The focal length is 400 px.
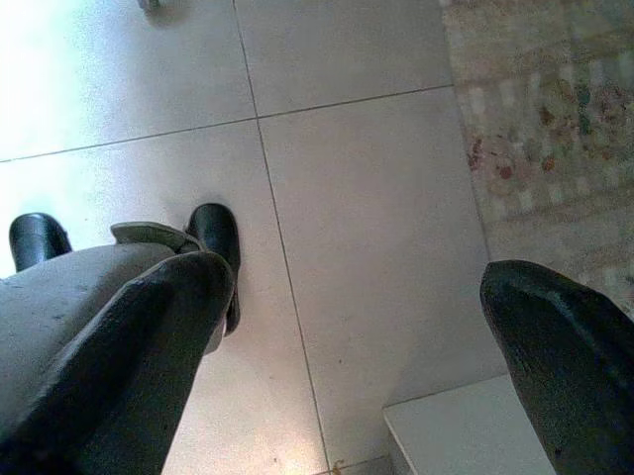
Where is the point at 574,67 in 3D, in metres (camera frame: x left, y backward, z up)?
(-0.420, -0.641, 0.271)

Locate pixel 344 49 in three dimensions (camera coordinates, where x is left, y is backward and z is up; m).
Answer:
(-0.042, -0.589, 0.274)

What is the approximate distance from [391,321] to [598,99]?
50.2cm

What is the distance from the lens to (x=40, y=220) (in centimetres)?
54.8

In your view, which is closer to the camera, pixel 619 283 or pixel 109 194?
pixel 109 194

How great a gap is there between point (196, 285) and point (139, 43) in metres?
0.584

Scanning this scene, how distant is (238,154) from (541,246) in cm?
52.1

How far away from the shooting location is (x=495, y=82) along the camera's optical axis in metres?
0.628

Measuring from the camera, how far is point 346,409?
0.646 m

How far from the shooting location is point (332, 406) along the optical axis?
2.108 ft

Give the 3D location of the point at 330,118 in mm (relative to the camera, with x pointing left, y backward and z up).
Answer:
(-21, -597, 174)

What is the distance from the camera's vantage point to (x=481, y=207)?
64.7 cm

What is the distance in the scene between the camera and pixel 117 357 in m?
0.060

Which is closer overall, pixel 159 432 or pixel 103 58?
pixel 159 432

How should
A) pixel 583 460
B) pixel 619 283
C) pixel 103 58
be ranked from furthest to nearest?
1. pixel 619 283
2. pixel 103 58
3. pixel 583 460

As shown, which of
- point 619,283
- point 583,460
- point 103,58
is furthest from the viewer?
point 619,283

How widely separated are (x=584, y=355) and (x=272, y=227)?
1.805 feet

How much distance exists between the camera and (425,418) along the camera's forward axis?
2.021ft

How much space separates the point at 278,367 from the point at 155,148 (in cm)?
38.0

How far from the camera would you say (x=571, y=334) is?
0.068 m

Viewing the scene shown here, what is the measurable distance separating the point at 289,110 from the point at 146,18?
0.763ft

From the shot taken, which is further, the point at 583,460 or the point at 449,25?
the point at 449,25

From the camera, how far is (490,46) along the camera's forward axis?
0.621 meters
